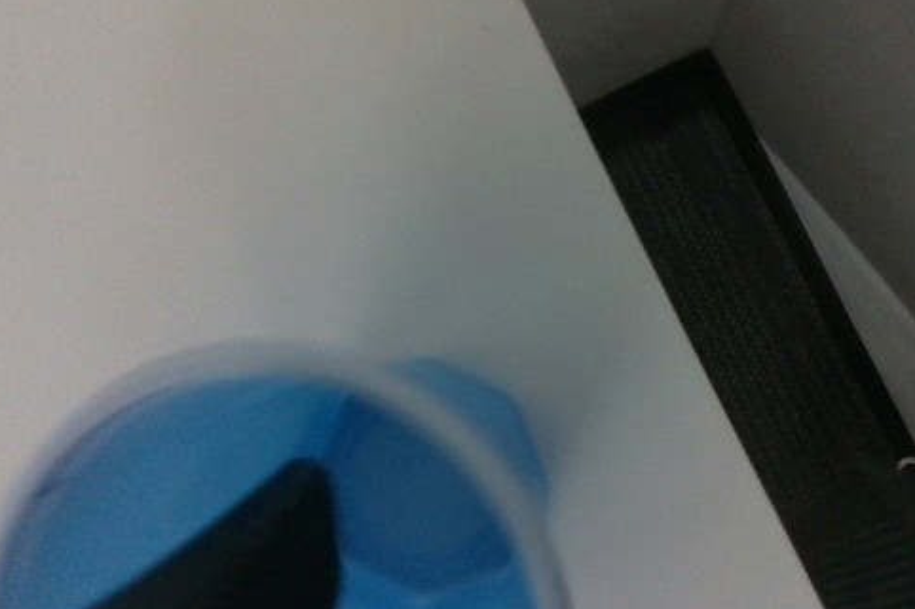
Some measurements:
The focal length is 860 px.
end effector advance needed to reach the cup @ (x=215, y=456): 2.4in
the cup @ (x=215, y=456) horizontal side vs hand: left
